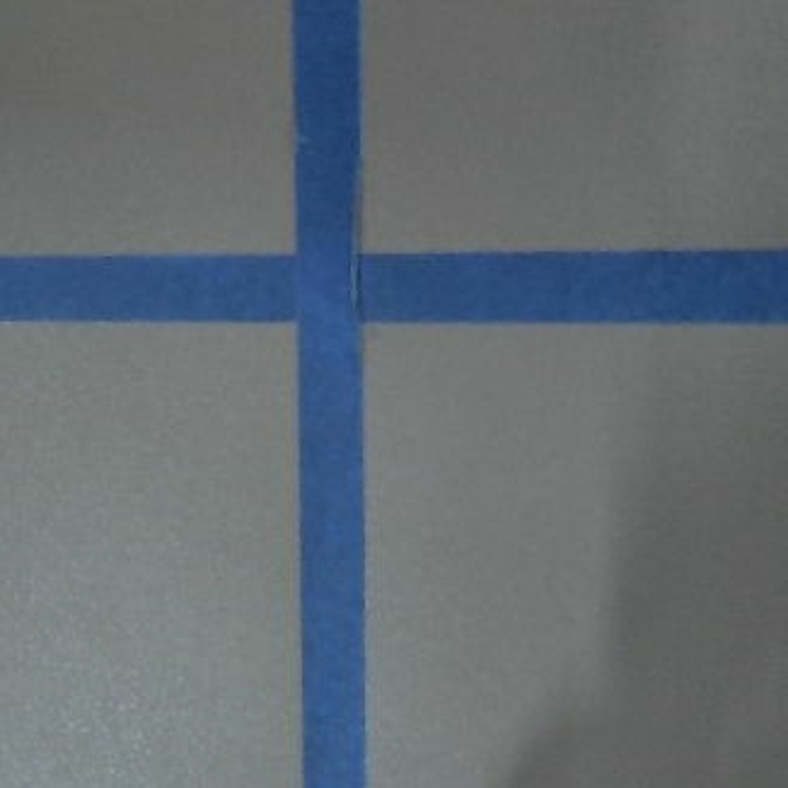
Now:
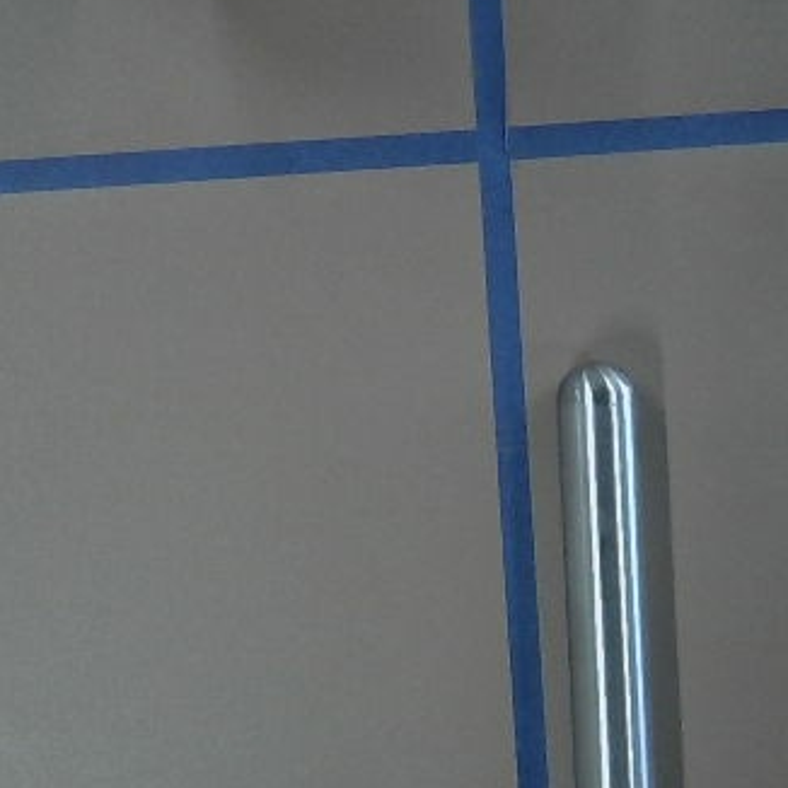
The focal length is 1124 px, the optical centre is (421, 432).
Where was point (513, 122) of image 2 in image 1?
[371, 244]
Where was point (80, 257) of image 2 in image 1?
out of view
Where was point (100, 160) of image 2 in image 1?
out of view
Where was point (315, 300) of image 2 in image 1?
out of view
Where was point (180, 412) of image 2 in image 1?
out of view
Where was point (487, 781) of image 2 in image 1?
out of view
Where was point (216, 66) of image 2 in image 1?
out of view
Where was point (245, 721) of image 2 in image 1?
out of view
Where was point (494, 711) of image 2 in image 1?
out of view
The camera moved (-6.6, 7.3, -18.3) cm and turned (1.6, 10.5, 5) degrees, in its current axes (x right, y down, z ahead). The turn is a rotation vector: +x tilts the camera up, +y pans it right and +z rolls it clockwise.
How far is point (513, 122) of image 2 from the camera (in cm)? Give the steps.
In image 1: (371, 244)
Lens distortion: small
Without the rotation = (371, 244) rotated by (-1.6, -10.5, -5) degrees = (146, 286)
Shift in x = 146 − 513 = -367 px
Pixels from centre = 146 − 421 = -275 px
Depth = (focal length × move right − pixels from centre × move ahead) / shift = (1124 × (-6.6) − (-275) × (-18.3)) / (-367) = (-7418.4 − 5032.5) / (-367) = -12450.9 / (-367) = 33.9 cm
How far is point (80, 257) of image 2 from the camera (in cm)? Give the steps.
In image 1: out of view, so can't triangulate
Estimated depth ≈ 34.3 cm
